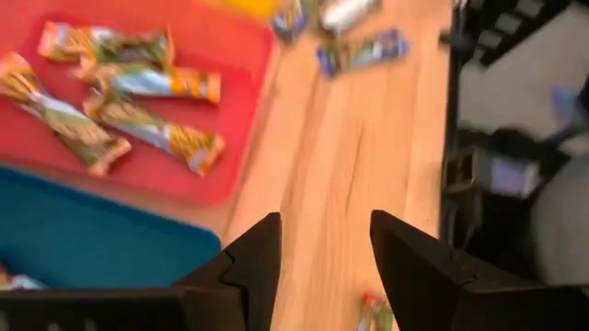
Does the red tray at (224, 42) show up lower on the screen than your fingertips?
No.
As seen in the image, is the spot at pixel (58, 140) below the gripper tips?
No.
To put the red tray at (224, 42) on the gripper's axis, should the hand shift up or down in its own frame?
Move the gripper up.
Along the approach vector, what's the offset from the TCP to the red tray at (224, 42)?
Estimated 26.7cm.
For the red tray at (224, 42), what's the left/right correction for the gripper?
About 9.4cm left.
